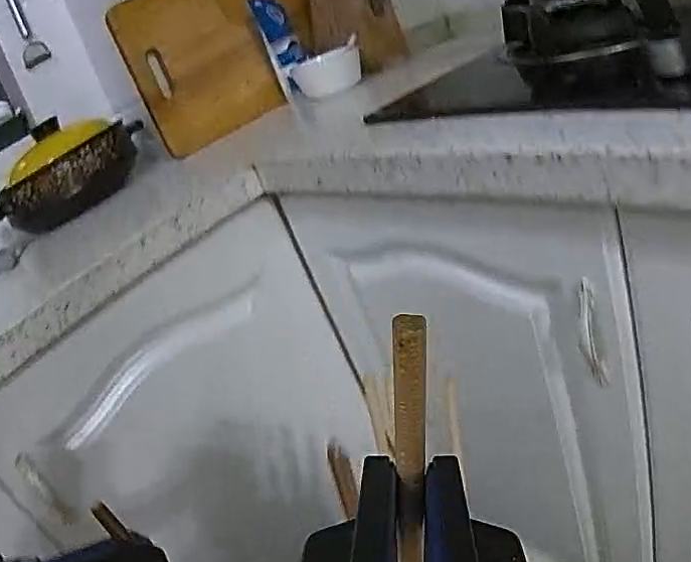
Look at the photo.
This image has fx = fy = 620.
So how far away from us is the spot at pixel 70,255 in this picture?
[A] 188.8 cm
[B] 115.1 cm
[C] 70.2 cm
C
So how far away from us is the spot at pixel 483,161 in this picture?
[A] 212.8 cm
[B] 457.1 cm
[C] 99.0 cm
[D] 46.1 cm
D
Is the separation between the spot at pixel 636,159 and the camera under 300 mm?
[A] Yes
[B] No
B
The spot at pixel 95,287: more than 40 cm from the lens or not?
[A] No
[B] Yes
B
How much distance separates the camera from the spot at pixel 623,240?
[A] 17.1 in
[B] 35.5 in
A
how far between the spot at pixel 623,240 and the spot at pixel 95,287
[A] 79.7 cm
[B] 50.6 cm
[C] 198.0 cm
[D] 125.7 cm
B
